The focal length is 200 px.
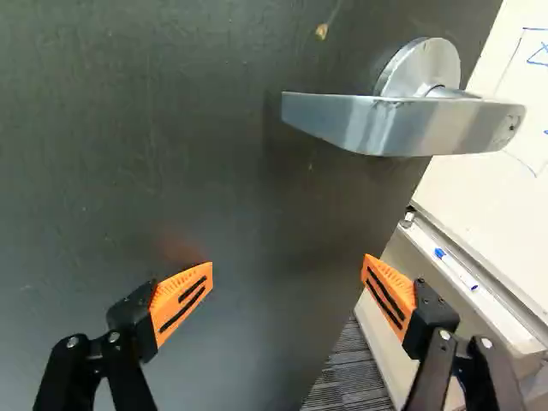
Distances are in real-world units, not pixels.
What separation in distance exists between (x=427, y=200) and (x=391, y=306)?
597mm

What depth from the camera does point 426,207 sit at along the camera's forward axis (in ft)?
1.973

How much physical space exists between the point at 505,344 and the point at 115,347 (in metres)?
0.592

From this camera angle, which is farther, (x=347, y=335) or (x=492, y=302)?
(x=347, y=335)

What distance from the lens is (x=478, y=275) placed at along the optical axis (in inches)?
17.95

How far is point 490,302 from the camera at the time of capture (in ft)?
1.357

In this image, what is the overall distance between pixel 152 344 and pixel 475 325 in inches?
28.64

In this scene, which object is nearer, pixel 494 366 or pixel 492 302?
pixel 494 366

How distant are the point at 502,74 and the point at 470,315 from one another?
0.576 m

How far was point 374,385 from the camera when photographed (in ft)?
2.745

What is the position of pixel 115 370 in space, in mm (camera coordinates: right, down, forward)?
(-72, 68, 86)

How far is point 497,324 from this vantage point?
378 mm

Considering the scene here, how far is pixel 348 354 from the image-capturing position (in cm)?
92.5

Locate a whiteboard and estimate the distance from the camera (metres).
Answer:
(509, 193), 0.412 metres

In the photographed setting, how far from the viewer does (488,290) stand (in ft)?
1.416

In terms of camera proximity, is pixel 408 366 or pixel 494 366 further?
pixel 408 366

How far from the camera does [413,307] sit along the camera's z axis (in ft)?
0.376

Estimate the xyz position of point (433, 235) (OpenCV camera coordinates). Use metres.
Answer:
(0.434, 0.061, 0.575)
